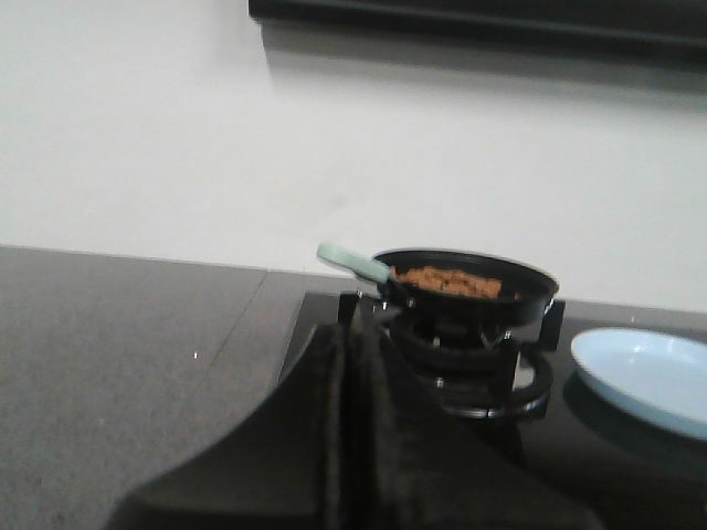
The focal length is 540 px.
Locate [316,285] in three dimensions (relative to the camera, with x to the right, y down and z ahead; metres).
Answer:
(-0.051, 0.060, 0.726)

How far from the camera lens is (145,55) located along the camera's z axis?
69.8 cm

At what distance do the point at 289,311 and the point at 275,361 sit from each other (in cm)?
13.1

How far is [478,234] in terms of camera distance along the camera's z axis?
75.8 centimetres

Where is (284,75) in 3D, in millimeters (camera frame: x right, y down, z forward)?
(-91, -214, 704)

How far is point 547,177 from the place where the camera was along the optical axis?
736mm

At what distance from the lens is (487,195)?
2.440 ft

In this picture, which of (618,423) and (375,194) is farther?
(375,194)

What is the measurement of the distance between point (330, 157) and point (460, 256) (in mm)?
253

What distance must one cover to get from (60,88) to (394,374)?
0.757 meters

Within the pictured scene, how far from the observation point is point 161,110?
0.716 m

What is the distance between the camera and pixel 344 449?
3.45 inches

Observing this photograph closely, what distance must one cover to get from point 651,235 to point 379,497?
802mm

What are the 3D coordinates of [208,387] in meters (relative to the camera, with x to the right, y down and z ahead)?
(-0.116, 0.116, 0.430)

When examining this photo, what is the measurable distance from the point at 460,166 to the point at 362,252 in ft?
0.587

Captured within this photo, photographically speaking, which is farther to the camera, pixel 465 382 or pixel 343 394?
pixel 465 382

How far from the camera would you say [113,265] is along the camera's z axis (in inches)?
28.84

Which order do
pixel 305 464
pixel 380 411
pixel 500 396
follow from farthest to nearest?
pixel 500 396 → pixel 380 411 → pixel 305 464

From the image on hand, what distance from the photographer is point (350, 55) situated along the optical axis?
69.8 cm

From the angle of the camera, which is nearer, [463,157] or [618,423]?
[618,423]

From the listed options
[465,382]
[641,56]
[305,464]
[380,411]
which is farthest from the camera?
[641,56]

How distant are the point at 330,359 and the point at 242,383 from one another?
35.4 cm

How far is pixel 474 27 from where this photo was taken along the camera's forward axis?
0.629 m
